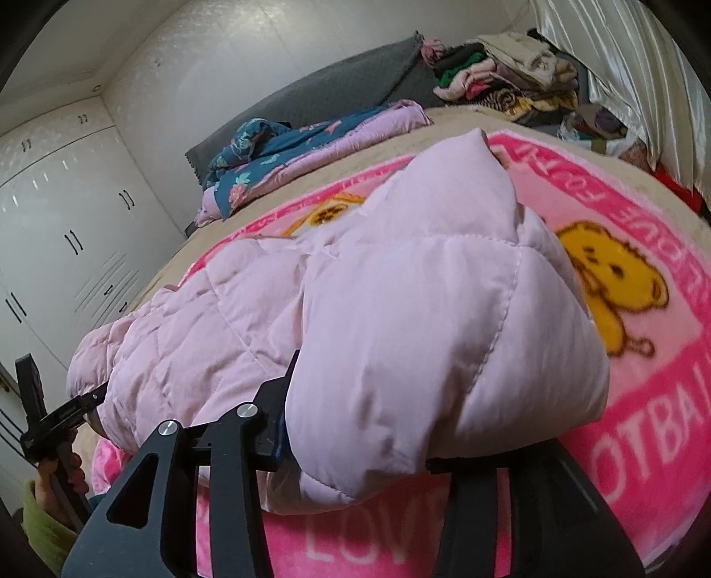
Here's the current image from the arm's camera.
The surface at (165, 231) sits 2.41 meters from the camera.
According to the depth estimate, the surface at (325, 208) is 0.63 meters from the camera.
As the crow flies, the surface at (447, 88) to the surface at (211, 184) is 1.51 meters.
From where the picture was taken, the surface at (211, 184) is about 1.40 meters away.
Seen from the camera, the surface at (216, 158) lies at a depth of 1.35 meters.
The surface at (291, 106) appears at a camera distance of 1.60 meters.
